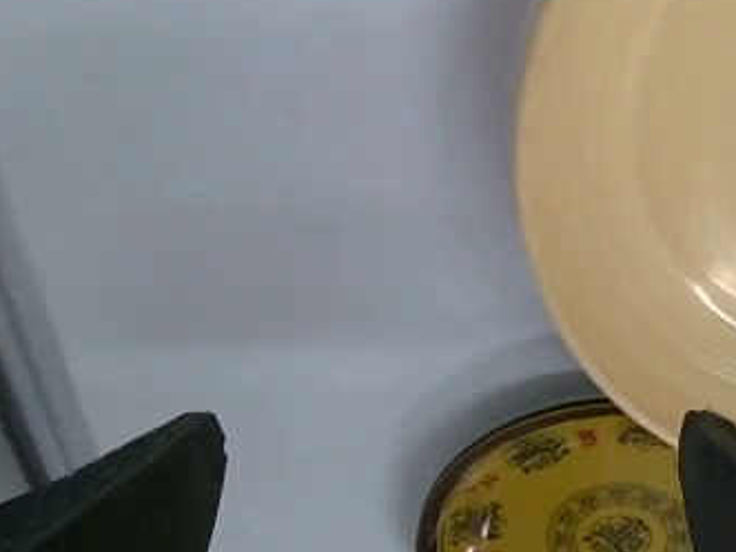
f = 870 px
What's the camera depth reading for the point at x=340, y=424? Give it in centimeters. Leave out the unit.
32
Compute the depth of the point at x=335, y=1 in camera coordinates. Give it in centimeters. Leave out the unit.
24
In this picture, how far from the camera is the point at x=322, y=335? Give it in centimeters. Leave out the unit.
30
please estimate depth for the point at x=710, y=231
Give it in centimeters. Leave out the unit.
24
How far away does the point at x=608, y=393 sit from the point where this was shot? Give it in centimeters. Leave out the unit.
24
The point at x=608, y=393 from the point at x=335, y=1, distance? Give it in centimeters. Leave out the unit.
13
